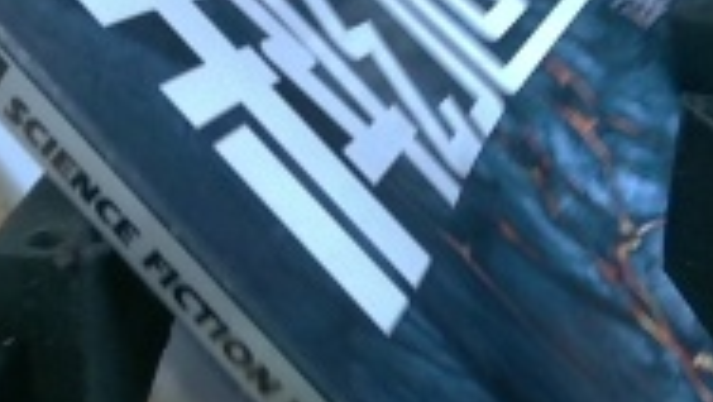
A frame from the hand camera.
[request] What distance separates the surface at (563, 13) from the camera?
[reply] About 176 mm.
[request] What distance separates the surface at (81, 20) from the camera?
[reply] About 79 mm.
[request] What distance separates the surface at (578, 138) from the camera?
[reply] About 155 mm.
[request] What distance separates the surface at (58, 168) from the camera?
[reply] About 73 mm.
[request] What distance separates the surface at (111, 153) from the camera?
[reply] About 71 mm.
